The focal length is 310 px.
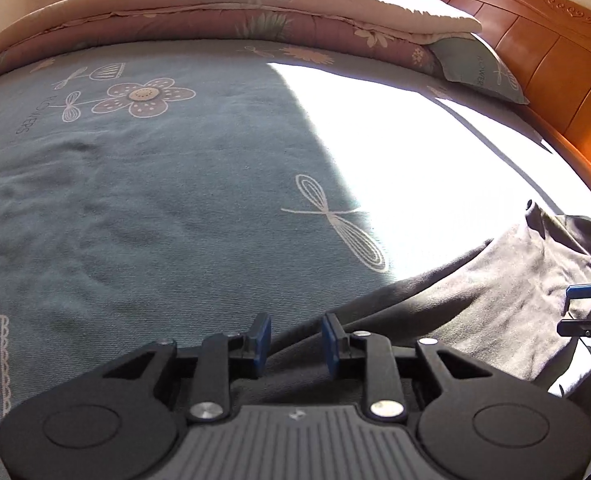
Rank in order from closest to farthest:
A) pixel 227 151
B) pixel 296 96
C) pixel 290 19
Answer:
pixel 227 151, pixel 296 96, pixel 290 19

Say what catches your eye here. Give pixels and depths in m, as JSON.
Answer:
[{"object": "bed", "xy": [143, 200], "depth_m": 0.250}, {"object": "folded quilt", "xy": [226, 15], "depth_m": 0.608}]

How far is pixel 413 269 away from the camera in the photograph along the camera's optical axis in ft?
0.844

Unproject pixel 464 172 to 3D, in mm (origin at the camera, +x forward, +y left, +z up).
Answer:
(404, -254, 103)

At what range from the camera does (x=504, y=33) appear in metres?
0.788

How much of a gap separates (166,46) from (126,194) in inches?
21.51

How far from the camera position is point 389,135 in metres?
0.422

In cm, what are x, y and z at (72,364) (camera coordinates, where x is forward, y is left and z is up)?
(15.0, 14.9, -8.2)

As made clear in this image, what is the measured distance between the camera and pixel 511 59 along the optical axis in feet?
2.608

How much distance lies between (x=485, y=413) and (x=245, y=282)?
7.36 inches

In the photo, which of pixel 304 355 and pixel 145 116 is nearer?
pixel 304 355

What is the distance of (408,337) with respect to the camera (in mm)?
204

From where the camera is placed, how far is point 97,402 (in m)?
0.050

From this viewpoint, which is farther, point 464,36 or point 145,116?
point 464,36

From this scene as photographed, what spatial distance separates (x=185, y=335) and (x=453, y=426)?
0.174 m

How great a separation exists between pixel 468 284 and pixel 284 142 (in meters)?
0.254

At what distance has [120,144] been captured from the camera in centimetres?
30.0

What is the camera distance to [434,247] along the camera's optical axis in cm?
28.1
